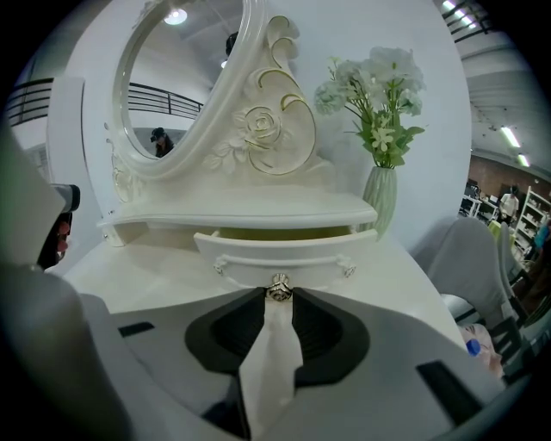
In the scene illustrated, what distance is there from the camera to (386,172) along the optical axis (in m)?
0.14

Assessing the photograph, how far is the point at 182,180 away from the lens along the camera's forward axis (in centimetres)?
24.4

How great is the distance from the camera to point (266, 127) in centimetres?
16.7

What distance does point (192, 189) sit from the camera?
253mm

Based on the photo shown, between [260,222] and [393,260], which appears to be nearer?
[260,222]

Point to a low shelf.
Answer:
(241, 211)

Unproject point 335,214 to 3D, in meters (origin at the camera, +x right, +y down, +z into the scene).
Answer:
(0.055, -0.006, 0.117)

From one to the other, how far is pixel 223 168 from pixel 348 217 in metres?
0.22

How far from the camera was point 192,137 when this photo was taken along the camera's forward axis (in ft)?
0.62

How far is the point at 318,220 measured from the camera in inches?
4.60

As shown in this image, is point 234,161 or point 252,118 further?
point 234,161

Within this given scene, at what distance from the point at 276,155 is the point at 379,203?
6.84 inches

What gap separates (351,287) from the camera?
0.464ft

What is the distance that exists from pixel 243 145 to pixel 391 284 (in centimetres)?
30.6

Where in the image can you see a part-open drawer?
[284, 258]

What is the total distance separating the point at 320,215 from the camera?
0.385 feet

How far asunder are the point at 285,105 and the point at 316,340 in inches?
10.94

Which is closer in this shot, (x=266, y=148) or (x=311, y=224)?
(x=311, y=224)

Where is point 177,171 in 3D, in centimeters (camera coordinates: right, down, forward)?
(-21.4, -10.7, 23.1)
